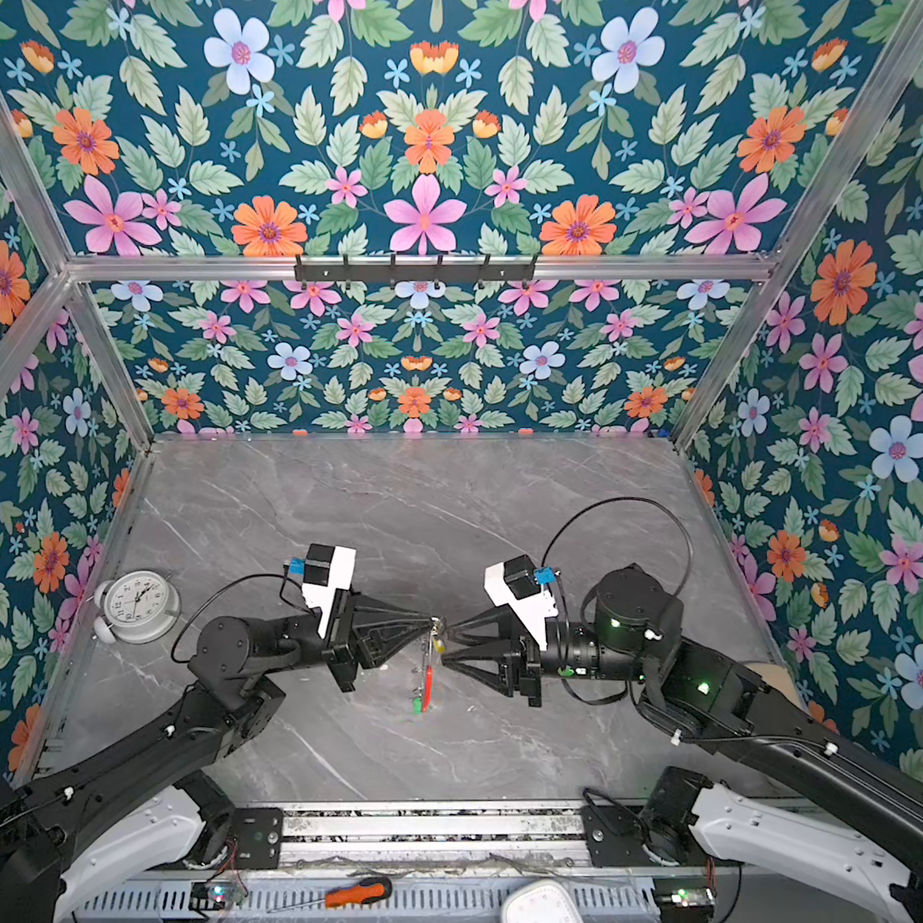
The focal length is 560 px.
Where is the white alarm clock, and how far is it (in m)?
(132, 607), 0.927 m
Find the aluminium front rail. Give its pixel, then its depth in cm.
(508, 839), 76.3 cm
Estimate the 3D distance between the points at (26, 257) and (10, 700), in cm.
68.5
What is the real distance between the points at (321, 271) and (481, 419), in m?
0.488
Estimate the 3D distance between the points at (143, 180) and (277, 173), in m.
0.204
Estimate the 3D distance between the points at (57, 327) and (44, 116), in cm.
31.6
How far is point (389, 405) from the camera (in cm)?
121.2
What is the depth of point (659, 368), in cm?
114.2
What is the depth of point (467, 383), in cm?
116.6
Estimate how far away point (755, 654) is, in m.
0.929
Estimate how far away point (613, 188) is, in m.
0.862
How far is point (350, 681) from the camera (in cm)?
56.5
